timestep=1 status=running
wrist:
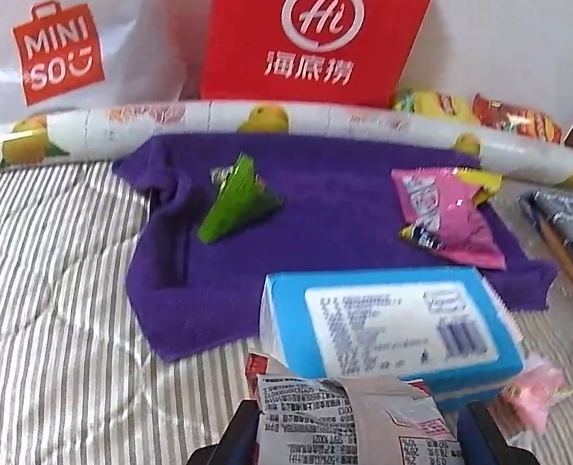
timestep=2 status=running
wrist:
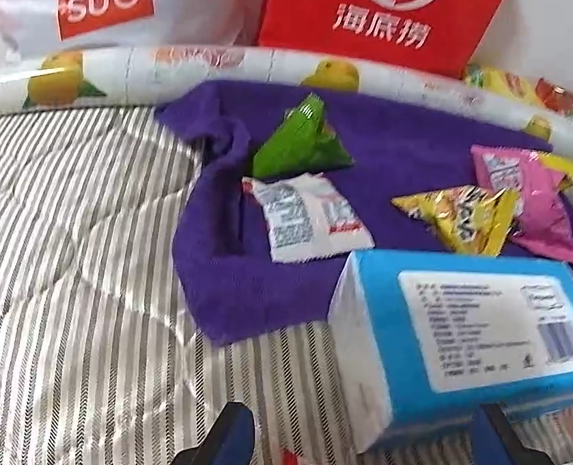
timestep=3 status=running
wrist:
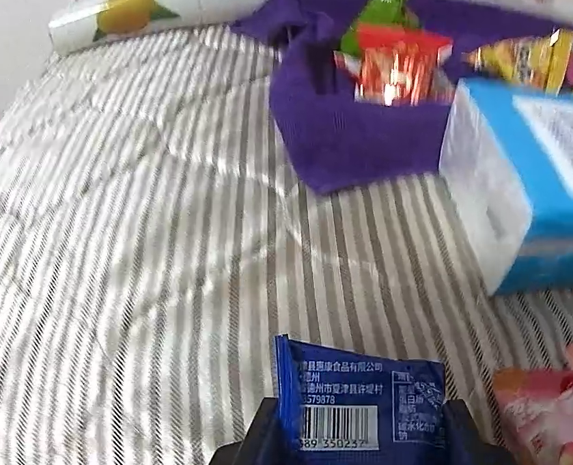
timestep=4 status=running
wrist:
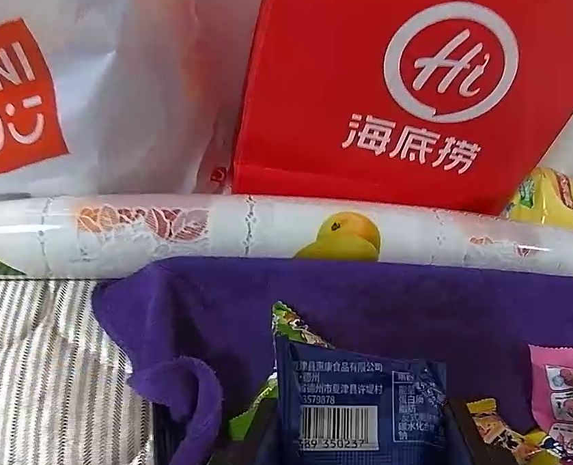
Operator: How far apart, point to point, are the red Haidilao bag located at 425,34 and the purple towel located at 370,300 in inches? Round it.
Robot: 7
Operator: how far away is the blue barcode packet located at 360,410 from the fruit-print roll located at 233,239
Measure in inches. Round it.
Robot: 6
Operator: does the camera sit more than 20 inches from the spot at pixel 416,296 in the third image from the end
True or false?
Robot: false
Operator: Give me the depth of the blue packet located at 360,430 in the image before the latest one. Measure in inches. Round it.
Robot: 4
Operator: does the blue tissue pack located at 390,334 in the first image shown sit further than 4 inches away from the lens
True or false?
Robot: true
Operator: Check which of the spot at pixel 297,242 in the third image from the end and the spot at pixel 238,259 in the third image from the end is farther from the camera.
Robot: spot at pixel 297,242 in the third image from the end
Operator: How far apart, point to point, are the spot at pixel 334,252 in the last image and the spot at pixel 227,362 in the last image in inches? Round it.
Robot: 4
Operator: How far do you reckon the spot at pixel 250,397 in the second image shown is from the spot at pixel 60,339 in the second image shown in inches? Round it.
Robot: 4
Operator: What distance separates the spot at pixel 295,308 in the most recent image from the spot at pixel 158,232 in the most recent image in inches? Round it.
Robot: 4
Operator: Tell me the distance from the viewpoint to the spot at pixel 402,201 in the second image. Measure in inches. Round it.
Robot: 12
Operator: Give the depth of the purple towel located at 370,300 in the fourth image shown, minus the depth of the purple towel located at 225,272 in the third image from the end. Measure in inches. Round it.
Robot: 2
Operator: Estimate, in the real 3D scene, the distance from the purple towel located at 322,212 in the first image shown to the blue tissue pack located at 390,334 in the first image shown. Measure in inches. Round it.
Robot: 7
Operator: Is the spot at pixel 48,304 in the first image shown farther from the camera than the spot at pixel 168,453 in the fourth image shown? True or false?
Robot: true
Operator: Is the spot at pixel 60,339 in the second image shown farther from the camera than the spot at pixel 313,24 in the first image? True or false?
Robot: false
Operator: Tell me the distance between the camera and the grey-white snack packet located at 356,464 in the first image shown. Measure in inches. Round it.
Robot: 3
